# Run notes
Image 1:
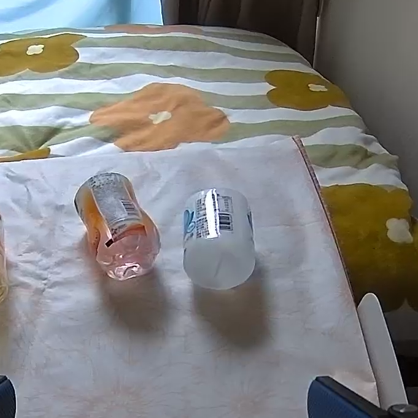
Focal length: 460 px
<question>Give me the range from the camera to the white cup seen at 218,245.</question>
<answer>It's 36.0 cm away.</answer>
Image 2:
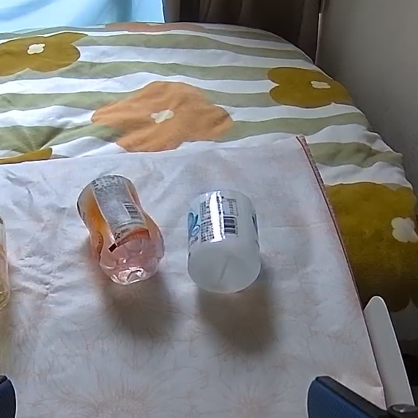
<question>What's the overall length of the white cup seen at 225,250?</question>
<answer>About 8.9 cm, I think.</answer>
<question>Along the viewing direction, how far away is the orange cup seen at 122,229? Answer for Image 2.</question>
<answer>The orange cup seen at 122,229 sits about 36.0 cm away.</answer>
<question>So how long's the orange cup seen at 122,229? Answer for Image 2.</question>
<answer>9.9 cm end to end.</answer>
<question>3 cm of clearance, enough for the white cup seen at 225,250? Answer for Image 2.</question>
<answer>no</answer>
